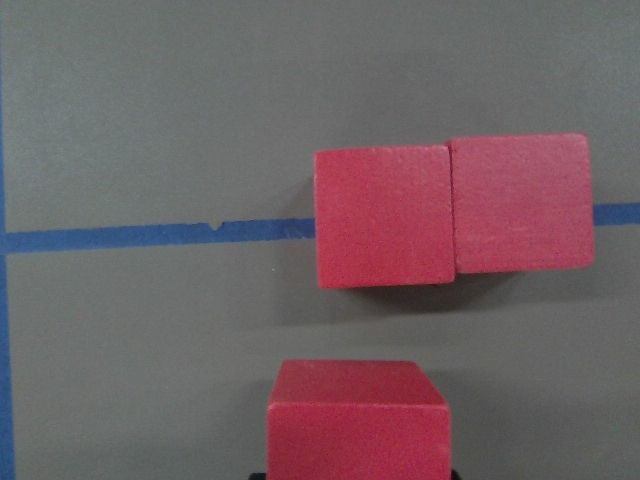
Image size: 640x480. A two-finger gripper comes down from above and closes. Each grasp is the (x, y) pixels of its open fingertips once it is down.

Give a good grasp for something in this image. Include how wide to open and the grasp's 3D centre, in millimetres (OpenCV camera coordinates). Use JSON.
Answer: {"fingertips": [[426, 130], [442, 300]], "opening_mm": 75, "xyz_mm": [50, -12, 202]}

